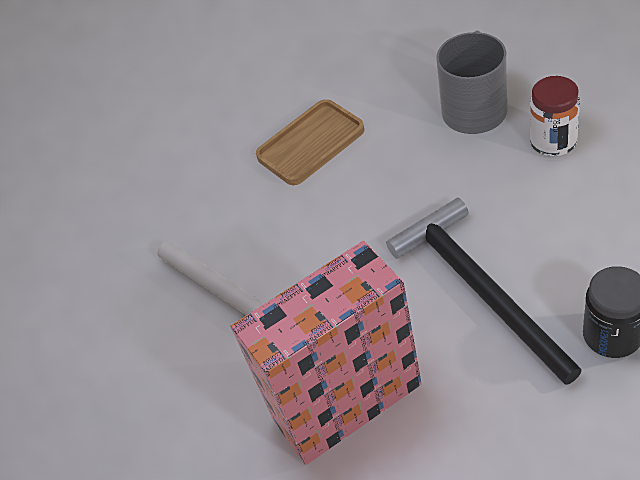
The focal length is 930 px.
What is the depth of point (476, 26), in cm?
142.3
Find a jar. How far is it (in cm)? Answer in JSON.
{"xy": [554, 116], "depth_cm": 117.6}
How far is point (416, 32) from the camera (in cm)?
143.9
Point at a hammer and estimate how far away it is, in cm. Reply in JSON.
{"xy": [482, 284], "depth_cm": 110.2}
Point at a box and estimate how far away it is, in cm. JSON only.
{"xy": [332, 350], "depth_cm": 90.8}
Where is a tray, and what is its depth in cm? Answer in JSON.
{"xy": [309, 141], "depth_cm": 132.9}
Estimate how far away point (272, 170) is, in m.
1.302
